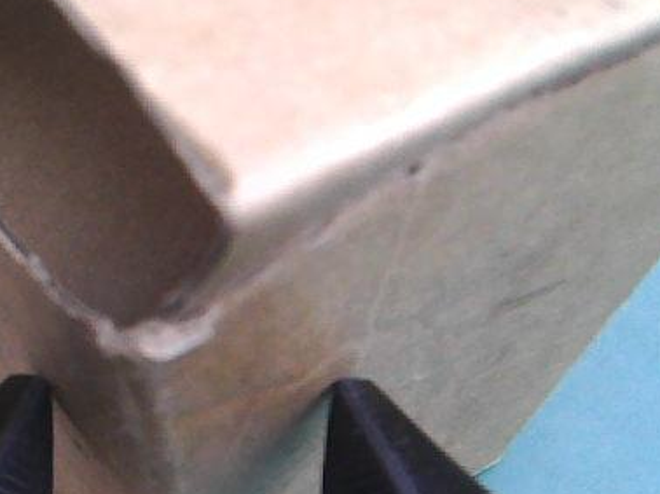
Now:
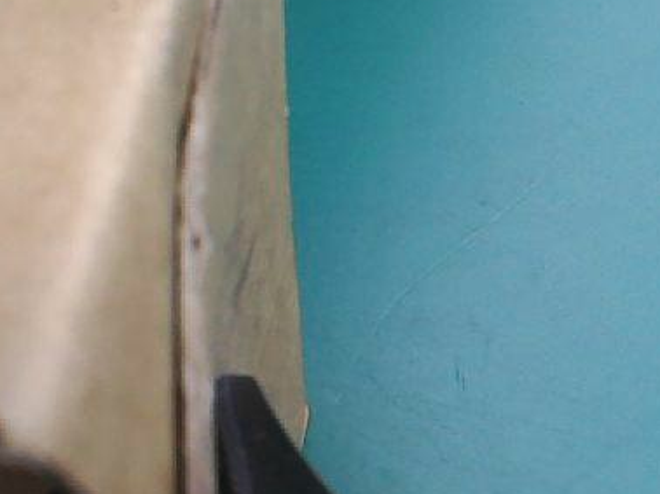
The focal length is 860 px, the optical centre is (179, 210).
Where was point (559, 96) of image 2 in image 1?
out of view
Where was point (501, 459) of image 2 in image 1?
out of view
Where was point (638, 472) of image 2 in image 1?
out of view
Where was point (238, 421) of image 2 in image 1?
on the gripper
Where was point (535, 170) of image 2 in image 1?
out of view
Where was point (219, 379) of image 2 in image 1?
on the gripper
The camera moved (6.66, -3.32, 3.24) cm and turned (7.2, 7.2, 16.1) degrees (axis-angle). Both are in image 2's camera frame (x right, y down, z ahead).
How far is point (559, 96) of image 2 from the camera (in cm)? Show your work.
Same point in image 1: out of view, so can't triangulate
Estimated depth ≈ 27.3 cm
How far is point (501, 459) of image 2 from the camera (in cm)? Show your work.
Same point in image 1: out of view, so can't triangulate
Estimated depth ≈ 22.5 cm
